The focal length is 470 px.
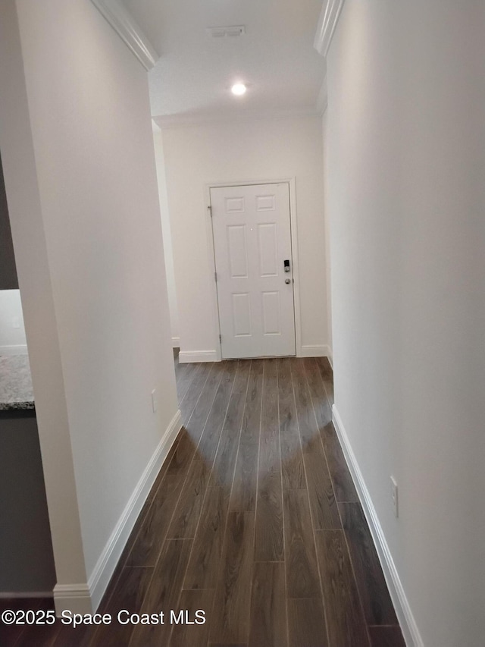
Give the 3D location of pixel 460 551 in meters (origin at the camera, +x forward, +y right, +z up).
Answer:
(1.07, 0.50, -0.53)

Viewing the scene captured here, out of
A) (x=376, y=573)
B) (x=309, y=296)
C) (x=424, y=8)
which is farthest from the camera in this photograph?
(x=309, y=296)

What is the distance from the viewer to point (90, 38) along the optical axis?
6.93ft

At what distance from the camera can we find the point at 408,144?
1.36 metres

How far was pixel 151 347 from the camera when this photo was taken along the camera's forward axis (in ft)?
9.42

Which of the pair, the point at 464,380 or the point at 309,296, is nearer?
the point at 464,380

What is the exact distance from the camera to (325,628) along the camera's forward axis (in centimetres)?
165

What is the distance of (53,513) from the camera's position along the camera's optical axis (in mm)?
1741

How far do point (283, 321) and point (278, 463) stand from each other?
2.66m

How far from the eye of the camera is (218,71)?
3.58m

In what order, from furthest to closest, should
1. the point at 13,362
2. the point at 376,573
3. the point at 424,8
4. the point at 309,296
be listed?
1. the point at 309,296
2. the point at 13,362
3. the point at 376,573
4. the point at 424,8

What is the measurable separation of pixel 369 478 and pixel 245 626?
0.87 meters

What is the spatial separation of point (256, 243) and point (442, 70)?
13.8 ft

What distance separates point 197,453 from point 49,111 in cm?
221

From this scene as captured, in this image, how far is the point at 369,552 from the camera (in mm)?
2018

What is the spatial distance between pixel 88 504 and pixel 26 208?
113 centimetres

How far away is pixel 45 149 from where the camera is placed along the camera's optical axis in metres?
1.60

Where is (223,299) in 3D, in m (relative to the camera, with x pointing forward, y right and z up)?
(5.38, -0.22, 0.27)

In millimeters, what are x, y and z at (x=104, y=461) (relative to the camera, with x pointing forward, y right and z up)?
(2016, -599, -597)

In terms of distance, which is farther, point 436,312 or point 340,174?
point 340,174

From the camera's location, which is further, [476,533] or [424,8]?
[424,8]

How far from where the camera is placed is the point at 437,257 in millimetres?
1153

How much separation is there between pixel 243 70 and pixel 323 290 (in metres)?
2.48
